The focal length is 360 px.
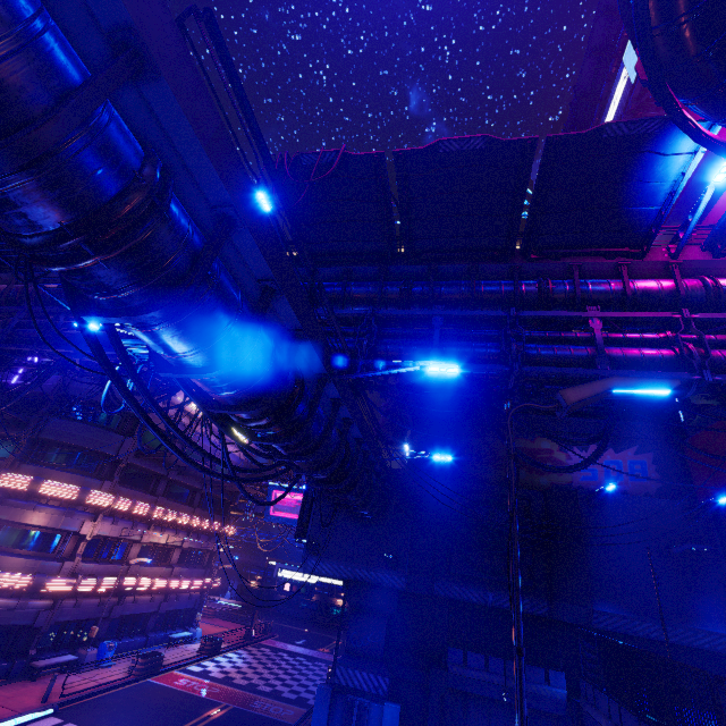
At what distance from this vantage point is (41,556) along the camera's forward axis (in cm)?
2105

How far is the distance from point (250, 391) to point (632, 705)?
1567cm

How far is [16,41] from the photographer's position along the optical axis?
2850 mm

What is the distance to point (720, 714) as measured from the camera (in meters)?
7.99

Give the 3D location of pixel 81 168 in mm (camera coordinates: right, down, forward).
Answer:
(-2691, -1857, 3465)

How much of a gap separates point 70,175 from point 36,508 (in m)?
26.3

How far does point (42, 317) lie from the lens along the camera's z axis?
1902 centimetres

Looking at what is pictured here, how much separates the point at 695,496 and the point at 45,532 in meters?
37.6

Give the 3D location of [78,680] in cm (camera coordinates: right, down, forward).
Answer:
(-1588, 1771, 2028)

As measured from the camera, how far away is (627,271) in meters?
13.0

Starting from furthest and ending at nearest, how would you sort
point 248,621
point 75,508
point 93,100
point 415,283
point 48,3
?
point 248,621 → point 75,508 → point 415,283 → point 48,3 → point 93,100

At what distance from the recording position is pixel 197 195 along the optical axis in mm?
5227

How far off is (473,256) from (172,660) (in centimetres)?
3336

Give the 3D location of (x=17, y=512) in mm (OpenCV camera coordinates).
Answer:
(-19790, 8546, 20797)

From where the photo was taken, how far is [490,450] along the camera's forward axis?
77.8 feet

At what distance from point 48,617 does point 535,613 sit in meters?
26.8

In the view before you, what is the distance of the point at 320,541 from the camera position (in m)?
20.5

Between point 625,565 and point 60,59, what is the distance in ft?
79.8

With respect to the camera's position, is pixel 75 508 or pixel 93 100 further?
pixel 75 508

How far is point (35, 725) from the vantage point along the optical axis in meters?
15.7

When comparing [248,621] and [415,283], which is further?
[248,621]

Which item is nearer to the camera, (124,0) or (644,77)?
(124,0)

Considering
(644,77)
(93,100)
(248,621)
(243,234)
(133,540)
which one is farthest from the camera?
(248,621)
